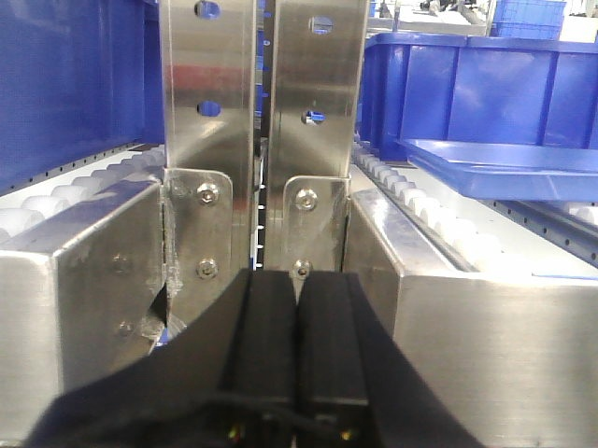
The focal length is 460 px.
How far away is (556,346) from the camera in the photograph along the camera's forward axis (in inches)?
5.63

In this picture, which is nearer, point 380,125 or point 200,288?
point 200,288

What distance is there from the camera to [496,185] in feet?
1.296

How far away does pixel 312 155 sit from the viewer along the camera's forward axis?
0.249 metres

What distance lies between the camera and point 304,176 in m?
0.249

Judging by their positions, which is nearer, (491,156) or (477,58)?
(491,156)

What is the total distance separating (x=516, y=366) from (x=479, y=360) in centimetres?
1.3

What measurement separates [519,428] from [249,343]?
11.8 centimetres

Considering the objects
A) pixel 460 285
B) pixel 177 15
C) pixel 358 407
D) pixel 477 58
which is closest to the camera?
pixel 358 407

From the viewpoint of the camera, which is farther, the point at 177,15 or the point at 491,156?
the point at 491,156

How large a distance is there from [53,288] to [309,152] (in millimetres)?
152

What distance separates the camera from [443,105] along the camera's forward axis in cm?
64.9

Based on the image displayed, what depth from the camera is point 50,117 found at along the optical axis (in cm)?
37.4

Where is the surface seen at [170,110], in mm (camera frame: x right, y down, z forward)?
(-61, -48, 238)

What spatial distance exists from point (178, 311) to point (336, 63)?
0.166 metres

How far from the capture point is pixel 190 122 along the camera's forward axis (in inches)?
9.43

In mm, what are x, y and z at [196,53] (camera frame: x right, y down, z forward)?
(-46, -75, 230)

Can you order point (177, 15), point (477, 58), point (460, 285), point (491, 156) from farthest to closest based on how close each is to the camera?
point (477, 58) → point (491, 156) → point (177, 15) → point (460, 285)

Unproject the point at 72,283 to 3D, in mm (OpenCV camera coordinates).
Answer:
(-62, 23, 134)

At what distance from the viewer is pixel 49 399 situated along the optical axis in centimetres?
12.5

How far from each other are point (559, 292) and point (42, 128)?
0.365 m

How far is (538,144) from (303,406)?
27.35 inches

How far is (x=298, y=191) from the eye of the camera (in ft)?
0.830
